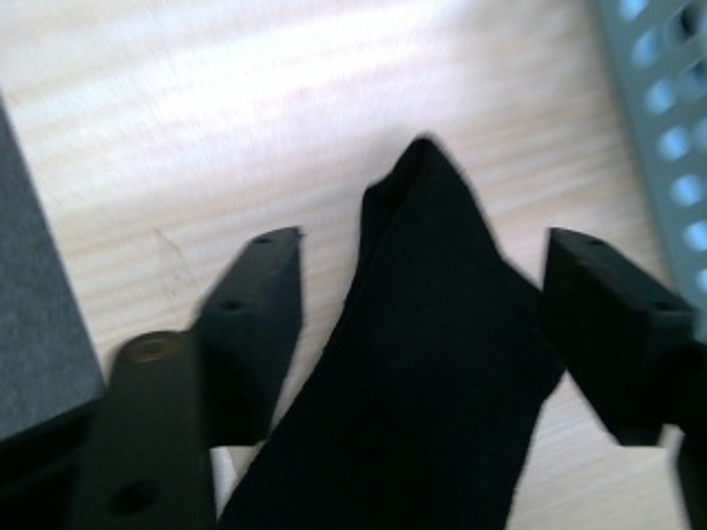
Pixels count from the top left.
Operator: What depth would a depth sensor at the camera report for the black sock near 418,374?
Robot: Looks like 6.3 inches.
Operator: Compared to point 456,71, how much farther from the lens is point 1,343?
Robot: That's about 23.9 inches.
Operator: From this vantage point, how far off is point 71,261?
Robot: I'd estimate 6.1 inches.
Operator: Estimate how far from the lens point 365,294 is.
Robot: 6.2 inches, roughly.
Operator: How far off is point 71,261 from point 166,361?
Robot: They're about 4.0 inches apart.
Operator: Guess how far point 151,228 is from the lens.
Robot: Somewhere near 6.1 inches.
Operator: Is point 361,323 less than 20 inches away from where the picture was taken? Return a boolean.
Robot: true
